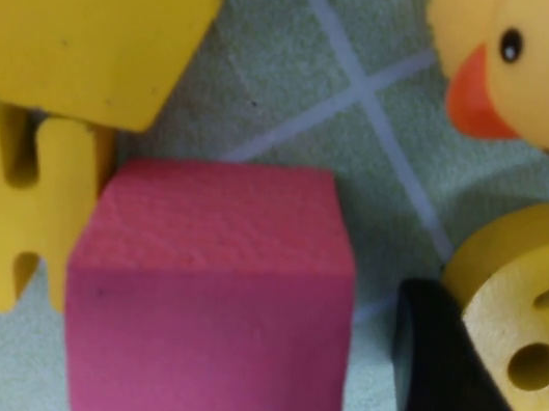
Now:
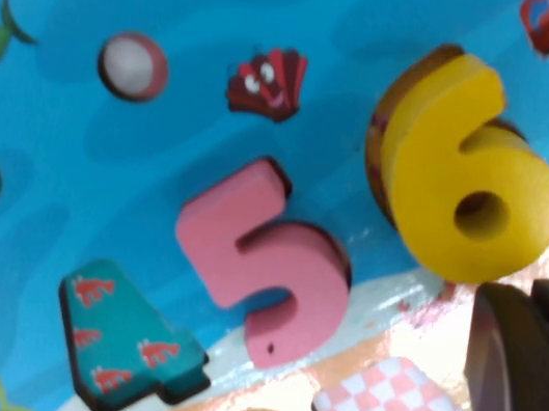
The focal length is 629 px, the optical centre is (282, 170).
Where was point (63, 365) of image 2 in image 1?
out of view
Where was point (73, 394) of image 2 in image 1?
out of view
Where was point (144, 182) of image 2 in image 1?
out of view
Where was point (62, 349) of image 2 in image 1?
out of view
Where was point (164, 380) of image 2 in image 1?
out of view
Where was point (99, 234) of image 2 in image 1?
out of view
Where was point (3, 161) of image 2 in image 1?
out of view
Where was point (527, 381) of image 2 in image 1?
on the gripper
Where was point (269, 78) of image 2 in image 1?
out of view
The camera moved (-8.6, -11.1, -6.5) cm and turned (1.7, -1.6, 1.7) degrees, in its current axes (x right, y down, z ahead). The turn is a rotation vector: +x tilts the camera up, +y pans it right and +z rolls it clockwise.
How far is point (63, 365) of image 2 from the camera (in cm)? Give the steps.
In image 1: out of view, so can't triangulate
Depth ≈ 13.6 cm
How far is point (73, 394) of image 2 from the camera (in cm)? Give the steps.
In image 1: out of view, so can't triangulate
Depth ≈ 13.9 cm
